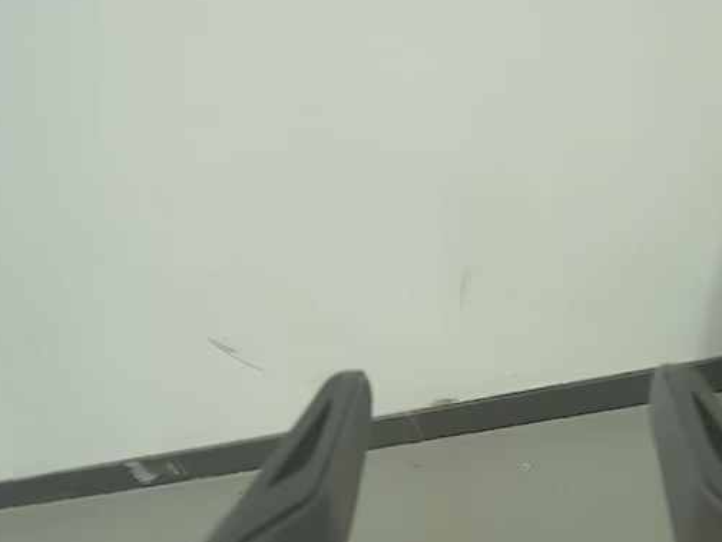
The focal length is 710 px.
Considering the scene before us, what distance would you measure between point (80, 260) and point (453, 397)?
1.226 ft

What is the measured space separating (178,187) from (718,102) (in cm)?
43.0

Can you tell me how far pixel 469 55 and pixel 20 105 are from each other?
0.35 metres

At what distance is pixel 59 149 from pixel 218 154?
0.433 ft

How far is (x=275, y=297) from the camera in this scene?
2.239 ft

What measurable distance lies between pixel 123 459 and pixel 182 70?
0.49 meters

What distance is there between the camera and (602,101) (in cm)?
51.6

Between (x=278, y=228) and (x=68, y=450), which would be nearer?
(x=278, y=228)

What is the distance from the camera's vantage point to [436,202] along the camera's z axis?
59.3 cm

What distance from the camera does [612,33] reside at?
48.9 cm

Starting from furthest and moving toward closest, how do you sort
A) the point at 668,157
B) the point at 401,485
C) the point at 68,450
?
the point at 68,450 → the point at 401,485 → the point at 668,157

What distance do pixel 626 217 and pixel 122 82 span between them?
403 millimetres

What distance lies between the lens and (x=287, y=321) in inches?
27.48

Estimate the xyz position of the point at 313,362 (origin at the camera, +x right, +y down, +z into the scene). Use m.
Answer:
(-0.047, 0.091, 0.724)

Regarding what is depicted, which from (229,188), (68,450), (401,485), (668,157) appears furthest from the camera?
(68,450)

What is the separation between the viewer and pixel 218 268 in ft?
2.21

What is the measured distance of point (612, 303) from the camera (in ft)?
2.03

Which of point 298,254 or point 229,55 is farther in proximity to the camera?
point 298,254

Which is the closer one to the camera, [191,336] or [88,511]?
[191,336]

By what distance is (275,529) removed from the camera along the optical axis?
0.262 feet

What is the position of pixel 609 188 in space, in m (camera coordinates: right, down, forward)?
(0.197, -0.067, 0.555)

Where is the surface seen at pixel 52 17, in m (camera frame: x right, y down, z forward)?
(-0.216, -0.177, 0.564)

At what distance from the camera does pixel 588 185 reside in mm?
557
